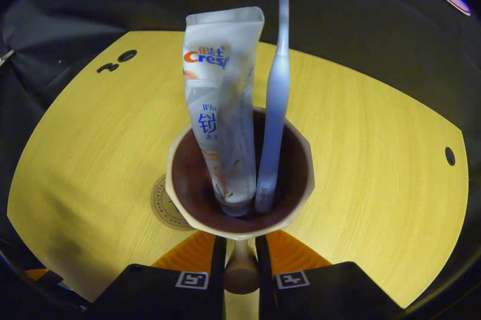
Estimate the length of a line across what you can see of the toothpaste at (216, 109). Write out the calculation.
Physical size ≈ 3.1 cm
Edges: (188, 108), (252, 112)
Apparent size = √((252 - 188)² + (112 - 108)²) = 64 px
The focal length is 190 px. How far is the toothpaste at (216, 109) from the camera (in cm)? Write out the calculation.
Depth = focal length · physical size / apparent size = 190 · 3.1 / 64 = 9.2 cm
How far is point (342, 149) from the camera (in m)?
0.267
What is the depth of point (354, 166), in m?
0.254
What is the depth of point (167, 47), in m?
0.406
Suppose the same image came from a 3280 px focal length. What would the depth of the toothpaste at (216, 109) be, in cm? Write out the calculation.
Depth = focal length · physical size / apparent size = 3280 · 3.1 / 64 = 158.9 cm
